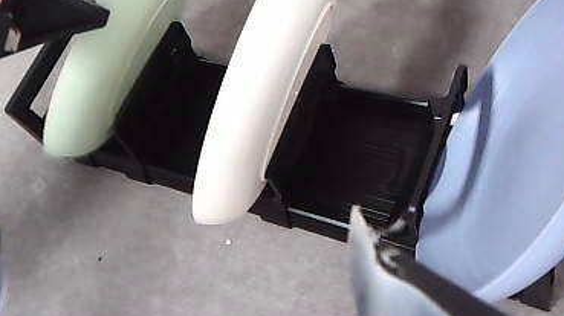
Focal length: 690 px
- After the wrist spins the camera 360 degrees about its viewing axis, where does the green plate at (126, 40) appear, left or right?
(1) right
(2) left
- 2
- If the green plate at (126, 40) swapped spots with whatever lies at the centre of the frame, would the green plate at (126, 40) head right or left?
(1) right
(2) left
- 1
